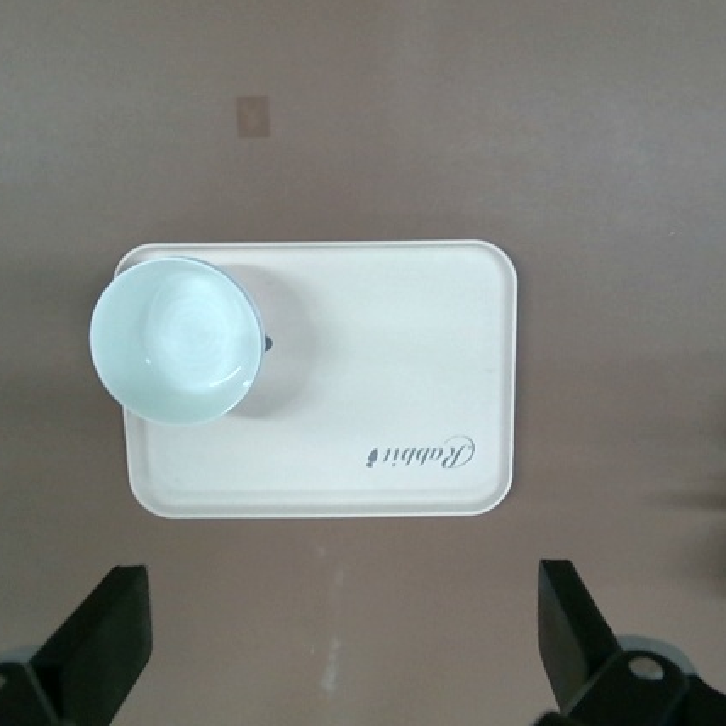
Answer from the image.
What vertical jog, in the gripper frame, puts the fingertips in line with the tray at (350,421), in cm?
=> It's 4.6 cm down in the gripper's frame.
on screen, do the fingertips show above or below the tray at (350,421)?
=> The fingertips appear below the tray at (350,421) in the picture.
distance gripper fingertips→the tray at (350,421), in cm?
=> Distance is 36.3 cm.
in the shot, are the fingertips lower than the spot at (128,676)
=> No.
